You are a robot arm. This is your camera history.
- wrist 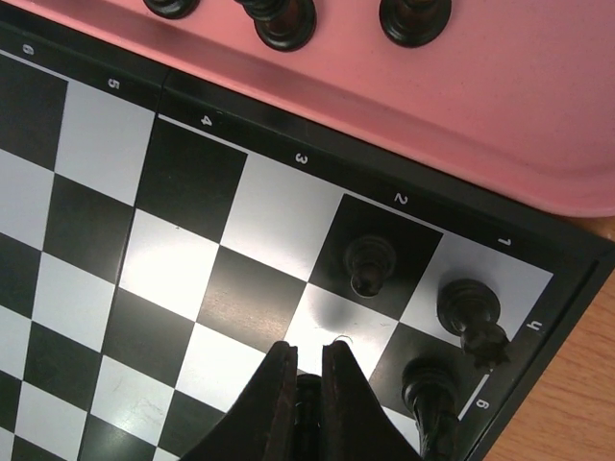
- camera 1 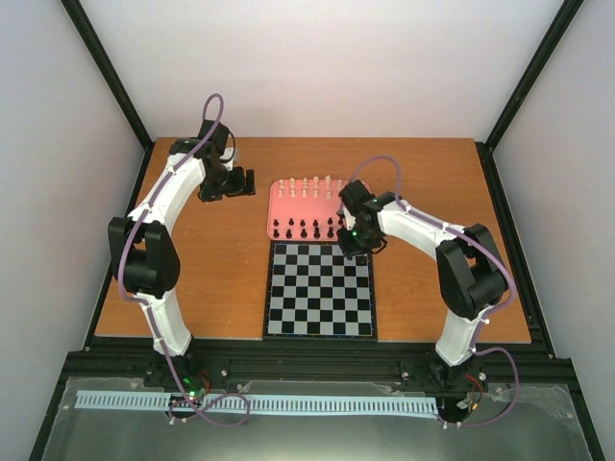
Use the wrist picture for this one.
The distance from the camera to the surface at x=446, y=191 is 4.2 inches.
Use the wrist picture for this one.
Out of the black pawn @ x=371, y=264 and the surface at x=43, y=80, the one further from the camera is the surface at x=43, y=80.
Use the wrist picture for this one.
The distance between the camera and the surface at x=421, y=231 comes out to 4.4 inches.
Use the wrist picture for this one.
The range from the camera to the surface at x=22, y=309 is 5.9 inches.
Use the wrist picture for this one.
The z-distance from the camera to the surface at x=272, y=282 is 4.9 inches.
